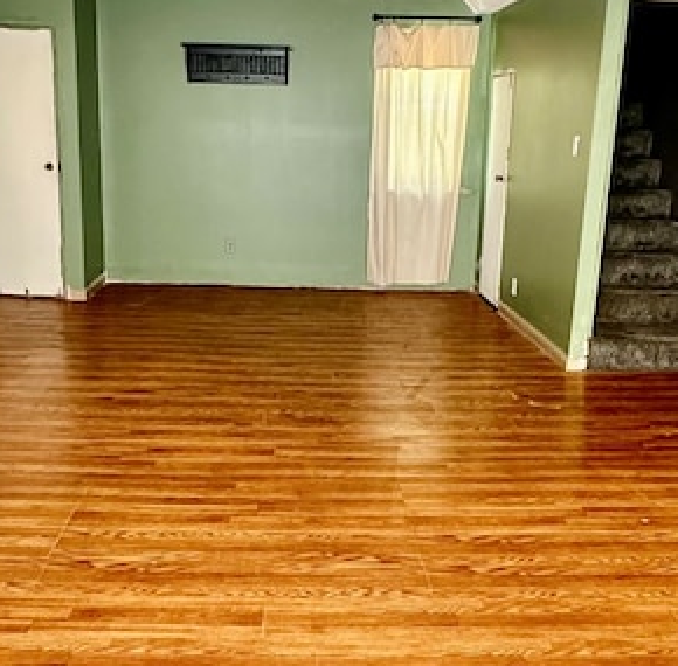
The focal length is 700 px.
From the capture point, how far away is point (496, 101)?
578cm

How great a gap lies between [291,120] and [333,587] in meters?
4.56

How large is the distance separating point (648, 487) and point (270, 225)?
4.07m

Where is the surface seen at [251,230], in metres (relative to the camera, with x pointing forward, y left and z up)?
(6.17, 0.80, 0.94)

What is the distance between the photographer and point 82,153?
5.42 meters

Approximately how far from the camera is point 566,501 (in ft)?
9.12

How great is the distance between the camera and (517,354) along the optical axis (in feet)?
15.1

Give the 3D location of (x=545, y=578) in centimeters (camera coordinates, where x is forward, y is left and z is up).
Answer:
(230, -64, -76)

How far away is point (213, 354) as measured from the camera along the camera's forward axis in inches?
173

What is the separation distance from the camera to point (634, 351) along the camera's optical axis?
4.26 m

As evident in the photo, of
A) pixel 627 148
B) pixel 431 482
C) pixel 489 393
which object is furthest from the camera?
pixel 627 148

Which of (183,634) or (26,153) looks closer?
(183,634)

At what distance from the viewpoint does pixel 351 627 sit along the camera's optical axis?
2041mm

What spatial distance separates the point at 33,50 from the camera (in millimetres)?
5126

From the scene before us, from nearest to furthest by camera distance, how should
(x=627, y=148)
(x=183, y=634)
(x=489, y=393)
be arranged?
(x=183, y=634) → (x=489, y=393) → (x=627, y=148)

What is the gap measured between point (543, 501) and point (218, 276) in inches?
163

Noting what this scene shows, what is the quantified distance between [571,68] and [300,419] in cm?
272

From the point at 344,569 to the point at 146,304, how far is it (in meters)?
3.71

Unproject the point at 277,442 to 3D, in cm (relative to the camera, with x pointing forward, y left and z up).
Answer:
(320, 29, -48)

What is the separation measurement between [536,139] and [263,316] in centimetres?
234

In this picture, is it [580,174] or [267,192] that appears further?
[267,192]

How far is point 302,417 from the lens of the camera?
11.4ft

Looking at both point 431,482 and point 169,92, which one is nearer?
point 431,482
